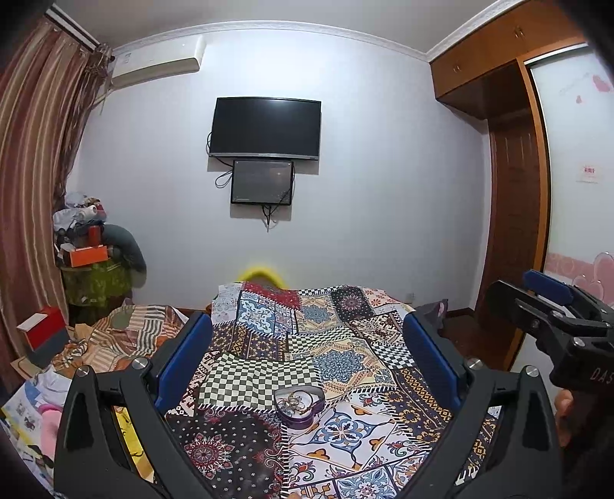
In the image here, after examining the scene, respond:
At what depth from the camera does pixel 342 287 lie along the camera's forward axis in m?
1.076

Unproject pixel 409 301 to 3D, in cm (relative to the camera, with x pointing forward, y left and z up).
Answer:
(186.1, -87.4, -46.1)

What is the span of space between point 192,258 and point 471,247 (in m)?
2.410

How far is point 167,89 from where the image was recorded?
1.273 metres

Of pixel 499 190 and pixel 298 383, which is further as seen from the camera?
pixel 499 190

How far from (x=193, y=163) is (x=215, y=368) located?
55.40 inches

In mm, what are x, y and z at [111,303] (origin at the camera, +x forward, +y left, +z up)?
(937, 1078, -310)

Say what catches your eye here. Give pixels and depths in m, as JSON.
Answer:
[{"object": "heart-shaped purple tin", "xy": [299, 405], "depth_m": 0.382}, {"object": "bed", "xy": [345, 307], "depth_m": 0.958}, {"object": "patchwork cover", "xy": [368, 434], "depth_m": 0.286}]

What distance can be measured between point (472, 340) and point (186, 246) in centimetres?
242.8

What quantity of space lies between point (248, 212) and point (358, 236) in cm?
79.7

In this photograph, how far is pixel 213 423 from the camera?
329mm

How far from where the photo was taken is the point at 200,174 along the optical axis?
1.447 metres

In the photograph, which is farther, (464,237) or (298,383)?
(464,237)

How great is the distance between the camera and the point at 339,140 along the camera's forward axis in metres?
1.549

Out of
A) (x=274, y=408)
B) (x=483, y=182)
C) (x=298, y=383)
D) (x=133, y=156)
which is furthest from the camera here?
(x=483, y=182)

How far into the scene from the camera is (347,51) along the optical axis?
1414 mm

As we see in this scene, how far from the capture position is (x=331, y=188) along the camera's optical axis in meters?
1.600

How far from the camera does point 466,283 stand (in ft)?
6.380
